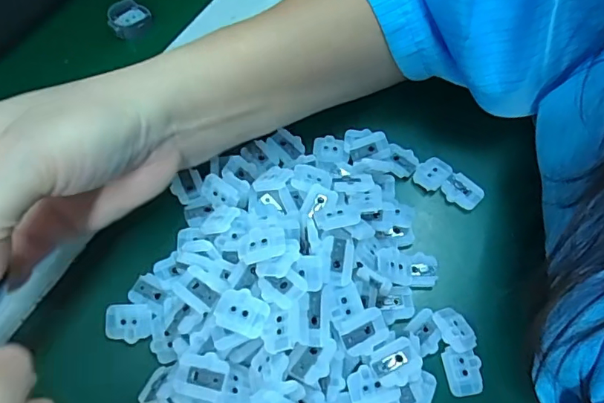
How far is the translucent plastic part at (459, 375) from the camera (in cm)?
22.9
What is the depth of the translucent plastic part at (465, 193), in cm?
28.0
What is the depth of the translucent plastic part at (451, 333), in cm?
23.7
